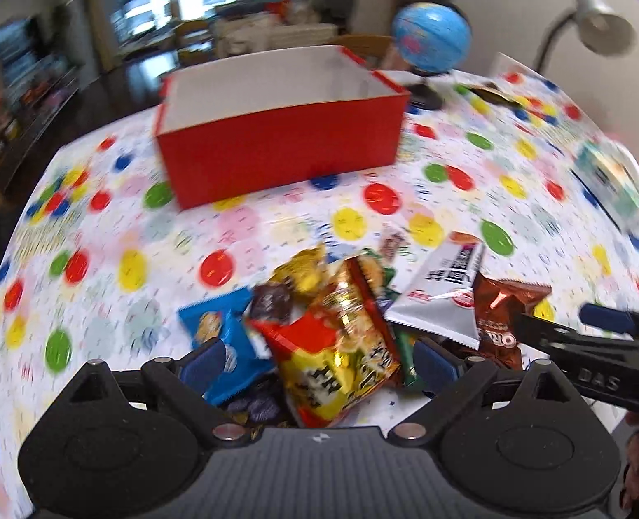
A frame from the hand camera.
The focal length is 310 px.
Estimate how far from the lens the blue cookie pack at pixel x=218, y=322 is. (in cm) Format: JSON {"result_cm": 21.5}
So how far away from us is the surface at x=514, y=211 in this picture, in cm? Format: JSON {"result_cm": 34.8}
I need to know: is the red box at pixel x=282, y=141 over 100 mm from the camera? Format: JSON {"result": true}
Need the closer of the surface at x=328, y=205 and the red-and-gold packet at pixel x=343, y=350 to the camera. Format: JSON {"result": "red-and-gold packet at pixel x=343, y=350"}
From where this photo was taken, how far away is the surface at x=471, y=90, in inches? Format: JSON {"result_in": 22.2}
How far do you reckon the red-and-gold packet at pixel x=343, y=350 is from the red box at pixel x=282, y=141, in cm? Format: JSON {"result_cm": 22.2}
